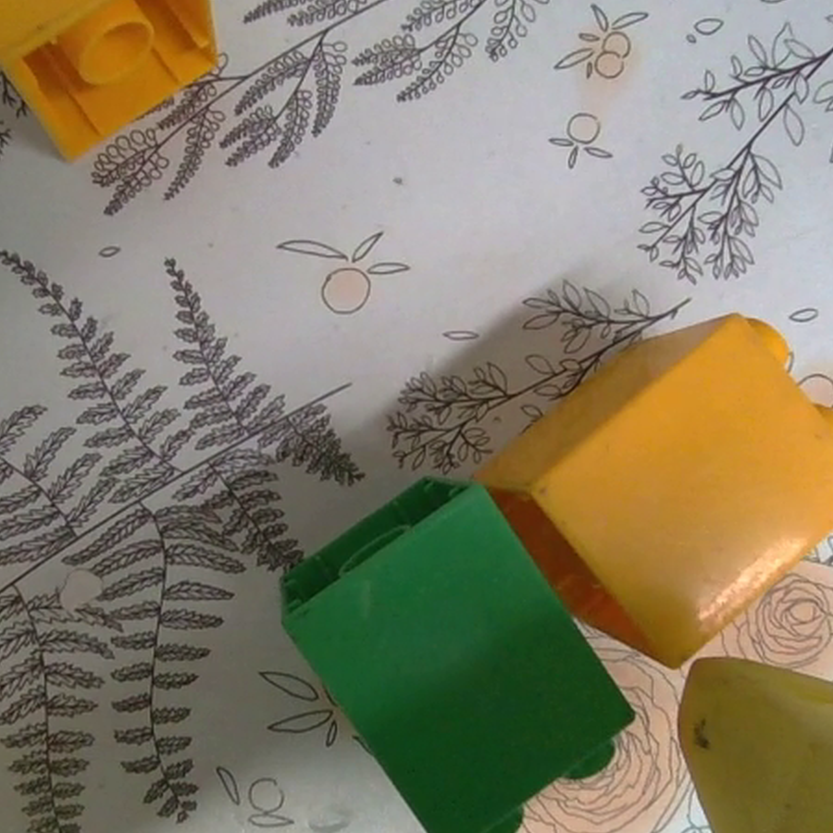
Operator: If the wrist rolled 180 degrees so the camera is upside down, would the orange lego at (91, 58) show up to the right or left of the green lego at (435, 635)?
Robot: right
Operator: In a right-to-left scan of the image, is the orange lego at (91, 58) met after or before the midpoint?
Robot: after
